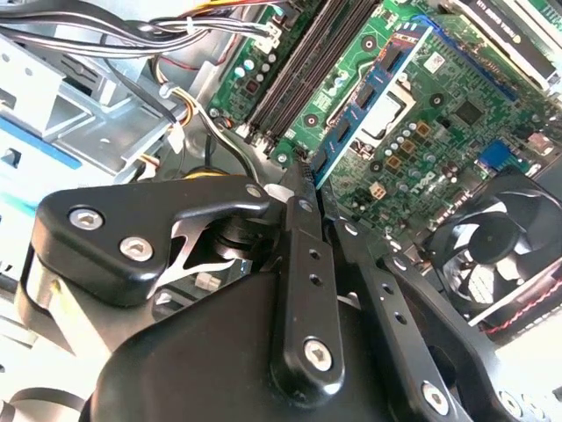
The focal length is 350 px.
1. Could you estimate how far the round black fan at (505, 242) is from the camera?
about 0.230 metres
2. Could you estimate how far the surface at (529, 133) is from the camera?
about 0.287 metres
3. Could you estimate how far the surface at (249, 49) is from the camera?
about 0.276 metres
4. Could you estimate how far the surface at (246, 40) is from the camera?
about 0.273 metres
